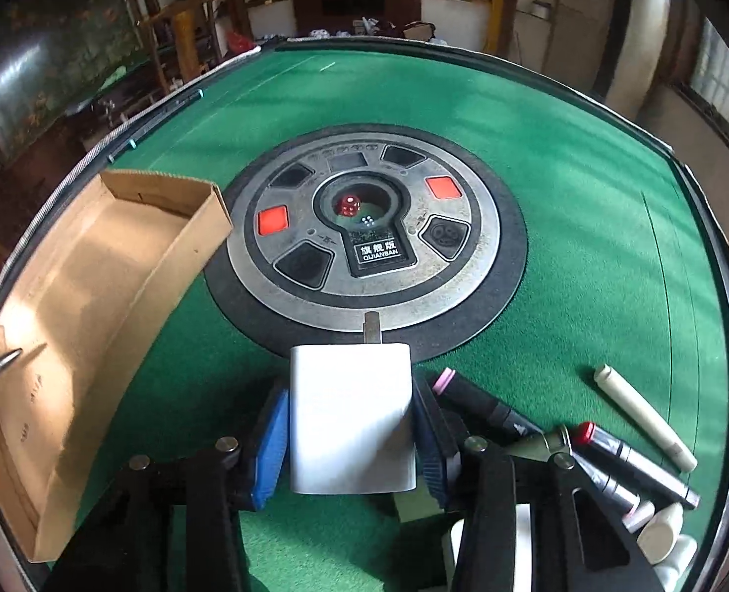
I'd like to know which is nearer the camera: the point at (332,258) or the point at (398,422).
The point at (398,422) is in front.
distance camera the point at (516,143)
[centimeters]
I'd estimate 25.3 cm.
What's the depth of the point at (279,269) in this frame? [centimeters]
Approximately 18.1 cm.
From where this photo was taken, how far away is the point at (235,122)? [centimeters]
Roughly 29.6 cm from the viewpoint.
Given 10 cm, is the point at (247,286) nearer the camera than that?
No
